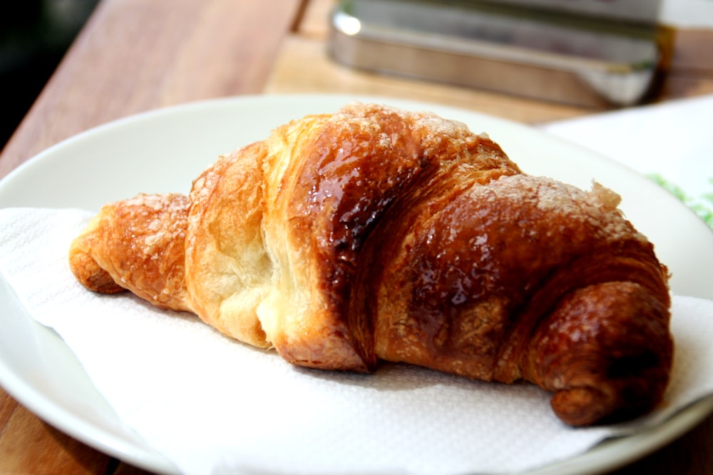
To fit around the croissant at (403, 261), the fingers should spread 0.063m.
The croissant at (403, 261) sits 0.281m from the camera.
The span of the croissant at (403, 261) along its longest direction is 0.140m.
